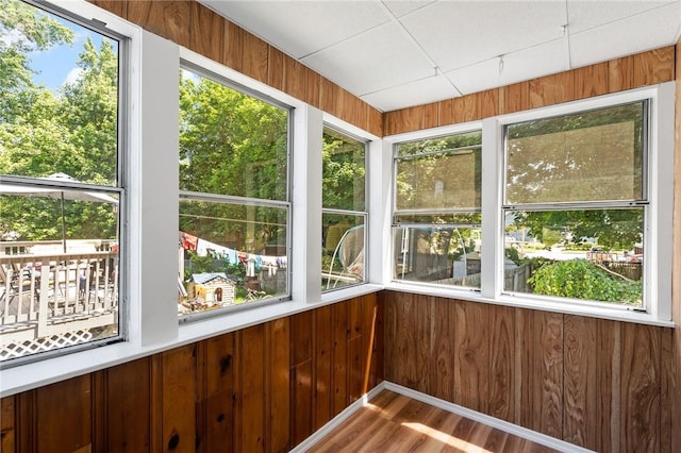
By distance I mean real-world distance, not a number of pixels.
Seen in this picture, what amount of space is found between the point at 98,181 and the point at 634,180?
3357mm

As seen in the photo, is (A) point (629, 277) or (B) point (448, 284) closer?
(A) point (629, 277)

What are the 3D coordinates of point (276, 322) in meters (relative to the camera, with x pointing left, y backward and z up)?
(0.42, -2.12, -0.64)

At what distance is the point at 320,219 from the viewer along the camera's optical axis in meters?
2.58

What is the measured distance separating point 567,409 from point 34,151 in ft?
11.6

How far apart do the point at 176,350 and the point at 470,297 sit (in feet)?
7.44

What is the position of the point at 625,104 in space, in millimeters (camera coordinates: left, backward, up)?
(-2082, -2346, 891)

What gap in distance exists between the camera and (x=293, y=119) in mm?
2488

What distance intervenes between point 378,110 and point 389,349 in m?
2.43

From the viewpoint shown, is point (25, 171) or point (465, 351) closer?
point (25, 171)

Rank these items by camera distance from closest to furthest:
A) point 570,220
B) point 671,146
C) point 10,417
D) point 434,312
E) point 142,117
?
point 10,417
point 142,117
point 671,146
point 570,220
point 434,312

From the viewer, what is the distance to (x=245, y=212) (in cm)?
217

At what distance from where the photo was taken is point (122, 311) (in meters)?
1.59

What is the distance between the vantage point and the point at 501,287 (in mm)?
2799

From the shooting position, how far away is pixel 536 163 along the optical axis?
2656mm

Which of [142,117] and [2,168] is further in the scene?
[142,117]

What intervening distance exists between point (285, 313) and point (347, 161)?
162cm

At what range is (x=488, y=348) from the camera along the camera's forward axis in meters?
2.70

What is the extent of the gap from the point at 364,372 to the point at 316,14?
2840 millimetres

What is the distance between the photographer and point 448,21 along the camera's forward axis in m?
1.88

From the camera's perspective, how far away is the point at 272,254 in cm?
238

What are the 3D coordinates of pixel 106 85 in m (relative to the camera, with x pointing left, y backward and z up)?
(1.13, -1.55, 0.68)

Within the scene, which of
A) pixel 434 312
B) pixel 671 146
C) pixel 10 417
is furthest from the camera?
pixel 434 312
